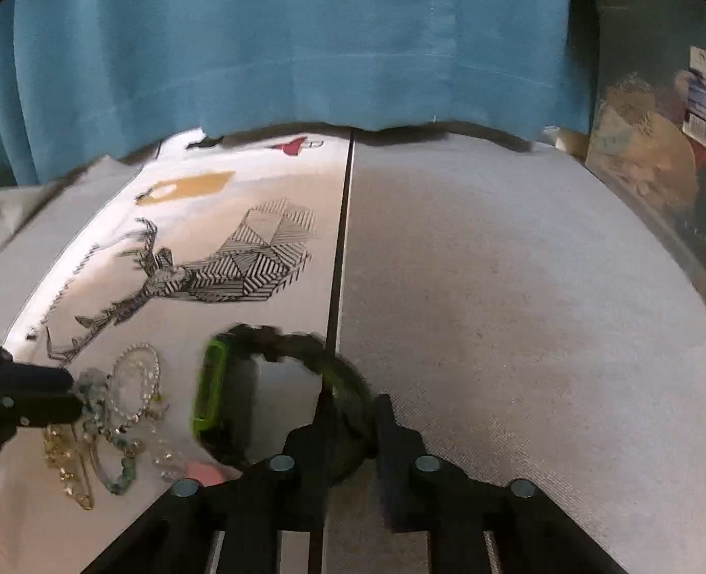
| the spot at pixel (222, 472) distance from lens (millimetres) | 104 |
| distance camera to the bright green case near (209, 396) (millimetres) | 93 |
| real distance the bright green case near (209, 396) to the plain grey mat near (531, 304) (millimetres) | 175 |
| depth reading for the plain grey mat near (531, 304) (millimetres) | 168 |
| the spot at pixel (83, 296) depth from viewpoint (millimetres) | 185 |
| the spot at pixel (545, 313) depth from viewpoint (millimetres) | 162 |
| distance camera to the spot at pixel (410, 220) (millimetres) | 232 |
| viewer distance to the spot at pixel (379, 259) (millimetres) | 198 |
